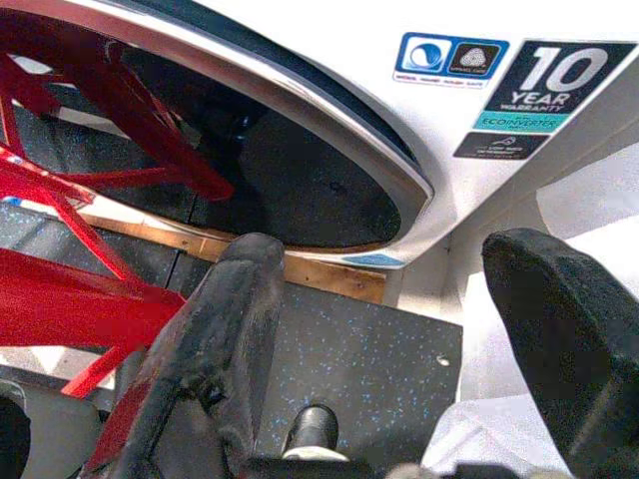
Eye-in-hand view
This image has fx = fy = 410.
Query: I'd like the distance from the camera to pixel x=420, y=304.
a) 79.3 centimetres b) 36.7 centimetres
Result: a
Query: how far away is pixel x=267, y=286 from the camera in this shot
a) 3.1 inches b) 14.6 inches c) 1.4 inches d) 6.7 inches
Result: a
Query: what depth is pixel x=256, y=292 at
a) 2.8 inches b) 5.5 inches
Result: a
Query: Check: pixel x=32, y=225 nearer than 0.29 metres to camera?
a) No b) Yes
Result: a
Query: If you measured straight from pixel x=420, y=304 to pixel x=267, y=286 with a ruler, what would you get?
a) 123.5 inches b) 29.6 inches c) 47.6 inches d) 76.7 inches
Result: b
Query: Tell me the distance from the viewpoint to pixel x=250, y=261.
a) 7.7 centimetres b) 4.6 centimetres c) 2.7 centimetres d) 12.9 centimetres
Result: a
